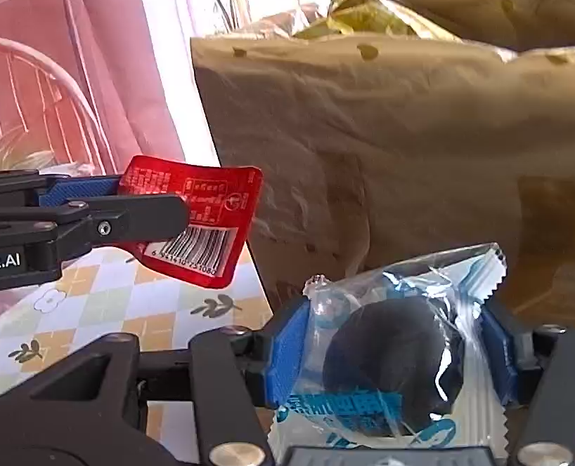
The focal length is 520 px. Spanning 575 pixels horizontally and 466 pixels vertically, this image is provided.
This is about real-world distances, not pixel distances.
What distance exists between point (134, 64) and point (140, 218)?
1.673ft

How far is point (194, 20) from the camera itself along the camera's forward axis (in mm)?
681

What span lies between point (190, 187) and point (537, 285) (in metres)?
0.159

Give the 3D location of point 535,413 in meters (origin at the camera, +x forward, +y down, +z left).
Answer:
(0.064, 0.026, -0.033)

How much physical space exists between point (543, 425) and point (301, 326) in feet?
0.218

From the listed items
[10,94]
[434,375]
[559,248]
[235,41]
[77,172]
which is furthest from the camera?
[77,172]

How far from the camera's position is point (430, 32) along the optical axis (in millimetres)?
305

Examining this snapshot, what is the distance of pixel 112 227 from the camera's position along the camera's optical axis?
0.182 meters

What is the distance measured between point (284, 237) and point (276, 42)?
0.130 meters

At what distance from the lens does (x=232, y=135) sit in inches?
12.49

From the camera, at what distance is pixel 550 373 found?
0.241 feet

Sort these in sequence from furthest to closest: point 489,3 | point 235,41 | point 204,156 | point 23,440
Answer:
point 204,156
point 489,3
point 235,41
point 23,440

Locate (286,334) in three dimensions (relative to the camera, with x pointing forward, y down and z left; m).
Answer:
(0.109, 0.021, 0.001)

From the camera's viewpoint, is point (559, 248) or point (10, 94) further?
point (10, 94)

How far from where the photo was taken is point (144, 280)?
52.4 centimetres

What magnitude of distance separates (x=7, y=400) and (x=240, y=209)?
0.474 ft

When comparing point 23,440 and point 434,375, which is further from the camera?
point 434,375

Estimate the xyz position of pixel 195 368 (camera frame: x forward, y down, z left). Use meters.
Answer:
(0.085, 0.023, 0.016)

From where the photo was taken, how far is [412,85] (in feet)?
0.666

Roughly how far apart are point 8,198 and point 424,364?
0.206m

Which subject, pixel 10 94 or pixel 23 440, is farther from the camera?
pixel 10 94

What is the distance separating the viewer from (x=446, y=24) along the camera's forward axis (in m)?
0.373

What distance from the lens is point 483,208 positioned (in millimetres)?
219
